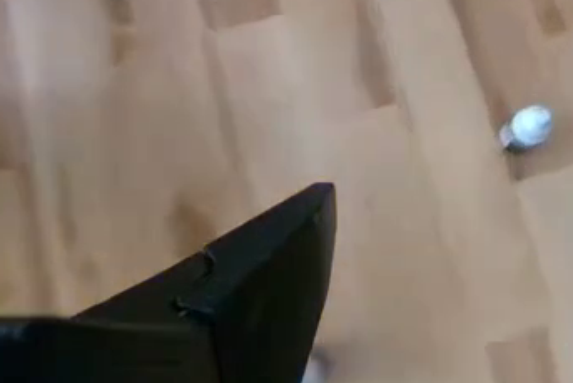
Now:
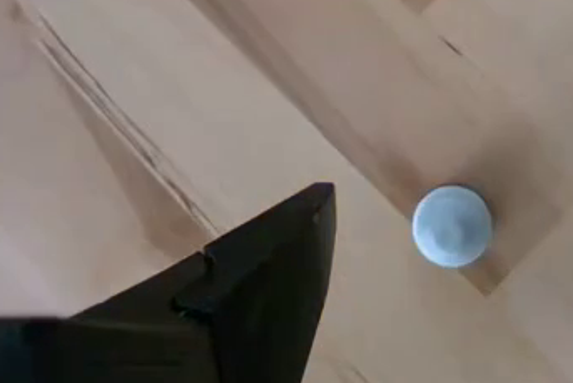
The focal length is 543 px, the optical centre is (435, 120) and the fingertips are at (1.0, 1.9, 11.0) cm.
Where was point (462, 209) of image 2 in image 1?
[541, 120]
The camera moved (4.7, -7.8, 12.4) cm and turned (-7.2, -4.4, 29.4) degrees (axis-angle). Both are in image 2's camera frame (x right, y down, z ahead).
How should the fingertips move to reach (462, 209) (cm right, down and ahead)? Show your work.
Match in image 1: (541, 120)
Lens distortion: small
Without the rotation = (541, 120) rotated by (7.2, 4.4, -29.4) degrees = (553, -11)
Disparity in y = -11 - 209 = -220 px
Pixels from centre = -11 - 120 = -131 px
Depth = (focal length × move down - pixels from centre × move ahead) / disparity = (543 × (-7.8) - (-131) × 12.4) / (-220) = (-4235.4 - (-1624.4)) / (-220) = -2611 / (-220) = 11.9 cm
Right of the camera = (x - centre x) × depth / focal length = (462 - 435) × 11.9 / 543 = 0.6 cm
Down from the camera = (y - centre y) × depth / focal length = (209 - 120) × 11.9 / 543 = 2.0 cm
Offset = (right, down, depth) - fingertips = (0.6, 2.0, 11.9) - (1.0, 1.9, 11.0) = (-0.4, 0.1, 0.9) cm
Would the fingertips close on that exact spot? maybe
